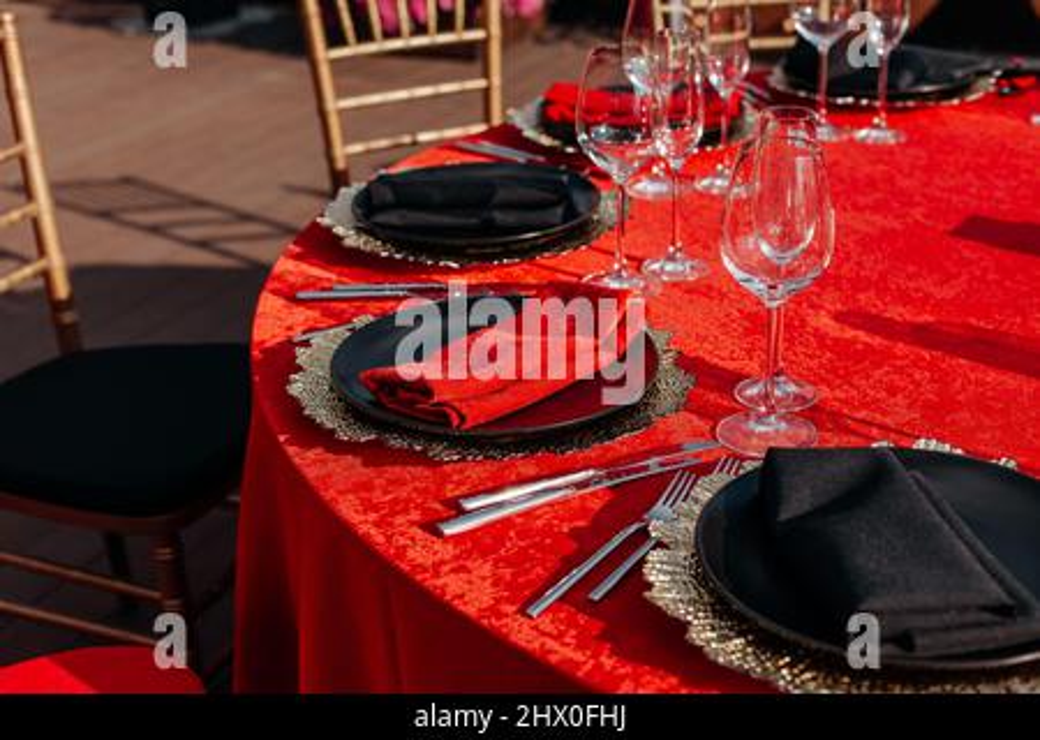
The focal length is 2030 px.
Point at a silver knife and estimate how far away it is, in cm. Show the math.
Location: (539, 500)
Edge pixels: (437, 528), (701, 459)
Size in the image = sqrt((701 - 437)**2 + (528 - 459)**2) = 273 px
True size ~ 21.4 cm
Depth = focal length * true size / size in the image = 2030 * 21.4 / 273 = 159.1 cm
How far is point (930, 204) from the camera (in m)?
2.190
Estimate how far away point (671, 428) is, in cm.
172.5
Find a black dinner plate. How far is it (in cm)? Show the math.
Location: (493, 431)
Edge pixels: (333, 366), (634, 403)
Size in the image = sqrt((634 - 333)**2 + (403 - 366)**2) = 303 px
True size ~ 25.8 cm
Depth = focal length * true size / size in the image = 2030 * 25.8 / 303 = 172.9 cm
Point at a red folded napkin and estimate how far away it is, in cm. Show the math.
Location: (509, 361)
Edge pixels: (382, 403), (641, 313)
Size in the image = sqrt((641 - 382)**2 + (403 - 313)**2) = 274 px
True size ~ 23.2 cm
Depth = focal length * true size / size in the image = 2030 * 23.2 / 274 = 171.9 cm
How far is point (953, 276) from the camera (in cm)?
200.0
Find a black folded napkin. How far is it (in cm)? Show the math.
Location: (472, 200)
Edge pixels: (366, 202), (572, 197)
Size in the image = sqrt((572 - 366)**2 + (202 - 197)**2) = 206 px
True size ~ 21.1 cm
Depth = focal length * true size / size in the image = 2030 * 21.1 / 206 = 207.9 cm
